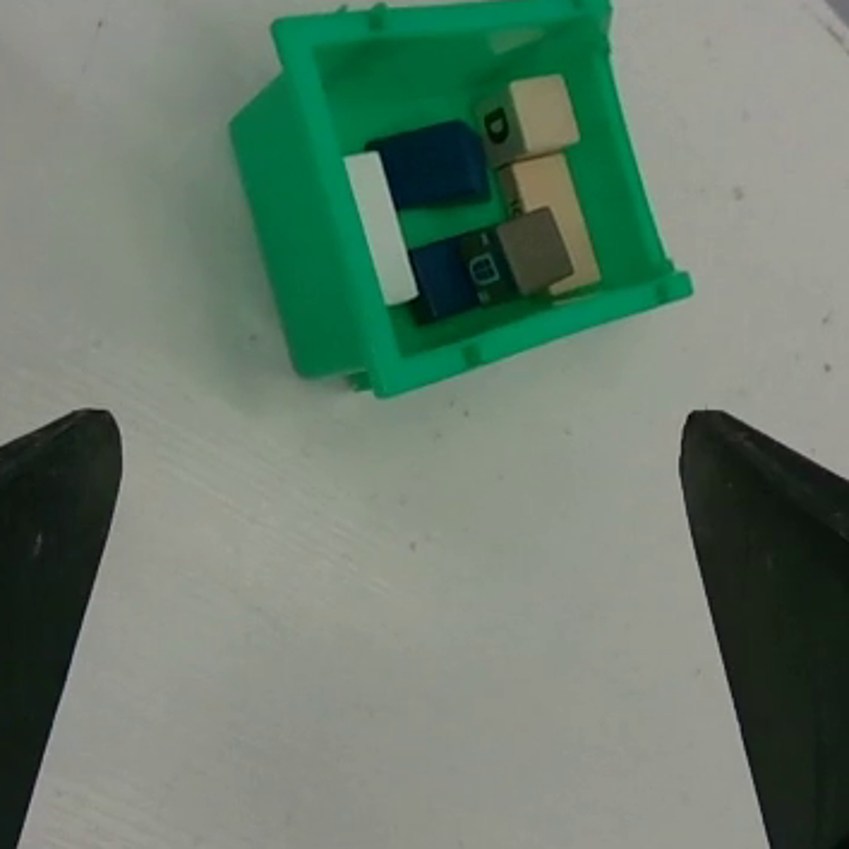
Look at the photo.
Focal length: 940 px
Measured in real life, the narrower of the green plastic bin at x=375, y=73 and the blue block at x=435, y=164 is the blue block.
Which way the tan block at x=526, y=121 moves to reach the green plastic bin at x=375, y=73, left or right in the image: left.
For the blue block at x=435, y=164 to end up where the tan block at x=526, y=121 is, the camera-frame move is 1.4 in to the right, 0.8 in up and 0.5 in forward.
